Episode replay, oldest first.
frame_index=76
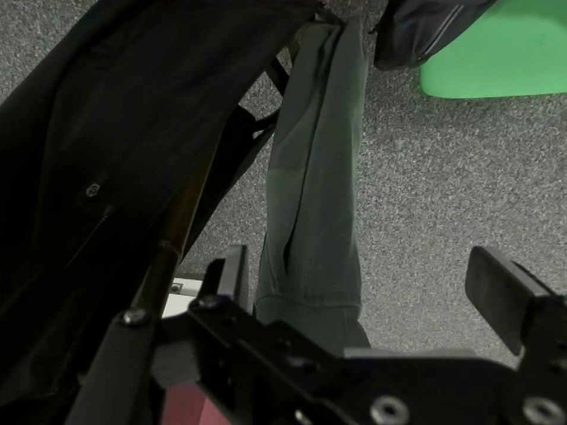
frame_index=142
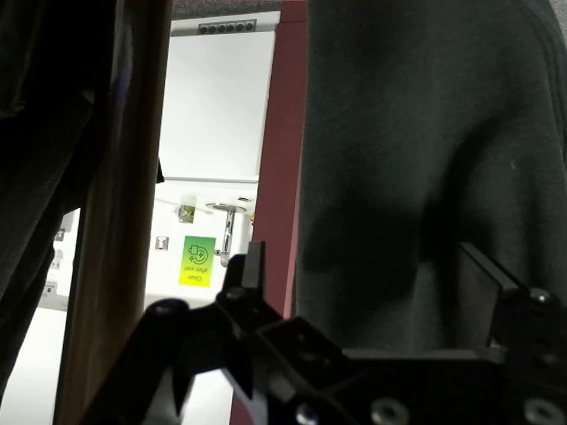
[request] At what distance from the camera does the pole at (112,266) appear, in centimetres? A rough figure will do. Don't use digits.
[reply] twenty-two centimetres
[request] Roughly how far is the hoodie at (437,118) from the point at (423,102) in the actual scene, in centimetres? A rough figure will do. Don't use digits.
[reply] one centimetre
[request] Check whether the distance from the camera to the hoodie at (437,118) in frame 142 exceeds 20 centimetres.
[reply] no
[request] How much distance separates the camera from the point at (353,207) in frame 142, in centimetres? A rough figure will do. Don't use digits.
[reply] seventeen centimetres
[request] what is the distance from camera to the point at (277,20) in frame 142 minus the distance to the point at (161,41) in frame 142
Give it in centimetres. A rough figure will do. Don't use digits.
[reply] one hundred sixty-four centimetres
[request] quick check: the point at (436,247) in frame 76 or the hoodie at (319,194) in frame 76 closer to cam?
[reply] the hoodie at (319,194) in frame 76
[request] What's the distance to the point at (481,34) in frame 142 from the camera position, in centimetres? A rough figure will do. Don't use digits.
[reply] seventeen centimetres
